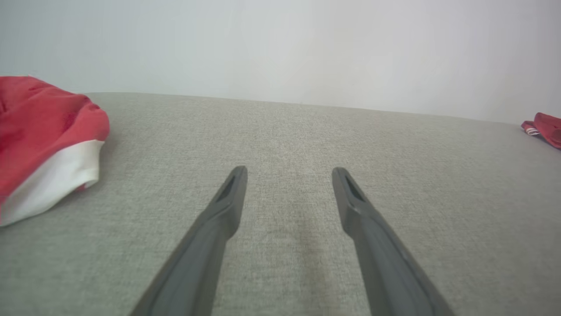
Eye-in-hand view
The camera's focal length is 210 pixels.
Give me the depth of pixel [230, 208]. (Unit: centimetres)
8.3 cm
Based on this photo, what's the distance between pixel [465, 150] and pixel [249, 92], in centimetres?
41.5 cm
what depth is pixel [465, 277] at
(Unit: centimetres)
12.6 cm
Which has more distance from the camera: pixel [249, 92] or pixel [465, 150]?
pixel [249, 92]
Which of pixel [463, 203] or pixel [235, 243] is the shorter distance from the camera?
pixel [235, 243]
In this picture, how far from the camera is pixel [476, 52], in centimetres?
47.6 cm
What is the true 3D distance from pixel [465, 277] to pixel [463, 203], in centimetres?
7.4 cm
